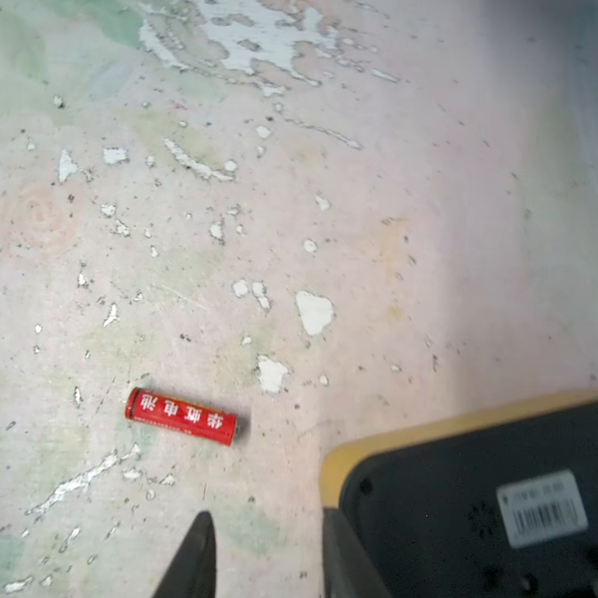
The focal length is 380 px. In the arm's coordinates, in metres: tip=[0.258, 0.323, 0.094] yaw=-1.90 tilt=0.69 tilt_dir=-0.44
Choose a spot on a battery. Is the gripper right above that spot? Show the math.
Battery: pixel (181, 417)
Spot straight below the gripper: (244, 469)
Error right in the image ≈ -0.027 m
Error up in the image ≈ 0.021 m
Image right, in the arm's axes = (cos(yaw), sin(yaw)) = (cos(-1.90), sin(-1.90)) = (-0.323, -0.946)
Image up, in the arm's axes = (-sin(yaw), cos(yaw)) = (0.946, -0.323)
Move = error right × image right + error up × image up = -0.027 × (-0.323, -0.946) + 0.021 × (0.946, -0.323) = (0.029, 0.019) m
Goal = tip + move = (0.258, 0.323) + (0.029, 0.019) = (0.287, 0.342) m
Length of the move = √(0.029² + 0.019²) = 0.035 m
Lined up (within 0.02 m)? 0.035 ≥ 0.02, so no
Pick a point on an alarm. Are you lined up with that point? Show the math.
Alarm: pixel (530, 516)
Spot straight below the gripper: (244, 469)
Error right in the image ≈ 0.109 m
Error up in the image ≈ -0.012 m
Image right, in the arm's axes = (cos(yaw), sin(yaw)) = (cos(-1.90), sin(-1.90)) = (-0.323, -0.946)
Image up, in the arm's axes = (-sin(yaw), cos(yaw)) = (0.946, -0.323)
Move = error right × image right + error up × image up = 0.109 × (-0.323, -0.946) + (-0.012) × (0.946, -0.323) = (-0.047, -0.099) m
Goal = tip + move = (0.258, 0.323) + (-0.047, -0.099) = (0.211, 0.224) m
Length of the move = √((-0.047)² + (-0.099)²) = 0.110 m
Lined up (within 0.02 m)? 0.110 ≥ 0.02, so no
